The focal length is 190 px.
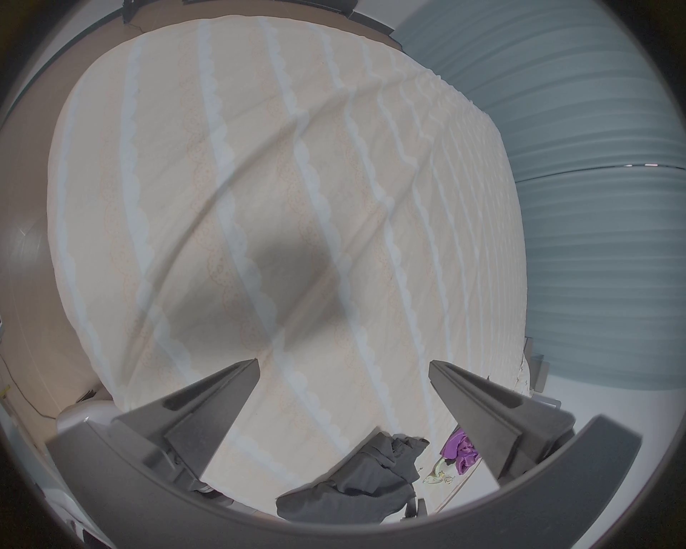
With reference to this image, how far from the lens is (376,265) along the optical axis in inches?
7.51

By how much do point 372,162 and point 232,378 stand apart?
0.223 metres

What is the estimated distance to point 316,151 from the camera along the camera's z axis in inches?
6.05

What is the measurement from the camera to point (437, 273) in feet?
0.820

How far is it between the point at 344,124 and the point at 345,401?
0.980 ft

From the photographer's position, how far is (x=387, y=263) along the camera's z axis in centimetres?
19.8

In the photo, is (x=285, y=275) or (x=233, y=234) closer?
(x=233, y=234)

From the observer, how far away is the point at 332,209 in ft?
0.536

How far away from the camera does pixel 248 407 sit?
4.96 inches

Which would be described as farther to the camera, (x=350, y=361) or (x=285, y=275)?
(x=350, y=361)

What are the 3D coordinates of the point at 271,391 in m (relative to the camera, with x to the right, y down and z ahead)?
(-0.061, 0.101, 0.137)

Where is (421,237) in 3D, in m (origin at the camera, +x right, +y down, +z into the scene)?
(0.103, -0.048, 0.228)

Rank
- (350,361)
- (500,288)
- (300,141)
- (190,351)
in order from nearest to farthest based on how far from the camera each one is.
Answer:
(190,351) → (300,141) → (350,361) → (500,288)

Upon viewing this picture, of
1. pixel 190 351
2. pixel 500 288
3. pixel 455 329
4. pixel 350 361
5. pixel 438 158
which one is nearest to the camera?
pixel 190 351

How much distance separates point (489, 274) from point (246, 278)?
19.74 inches

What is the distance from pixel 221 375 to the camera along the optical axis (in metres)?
0.066

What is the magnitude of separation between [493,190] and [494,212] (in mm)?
82

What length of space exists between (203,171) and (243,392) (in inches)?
5.90

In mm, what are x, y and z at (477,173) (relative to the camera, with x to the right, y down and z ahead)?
(333, -248, 358)

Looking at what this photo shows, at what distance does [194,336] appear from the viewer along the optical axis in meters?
0.108

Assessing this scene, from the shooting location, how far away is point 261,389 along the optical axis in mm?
133

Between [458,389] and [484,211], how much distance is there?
471 mm

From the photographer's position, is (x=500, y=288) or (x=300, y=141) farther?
(x=500, y=288)
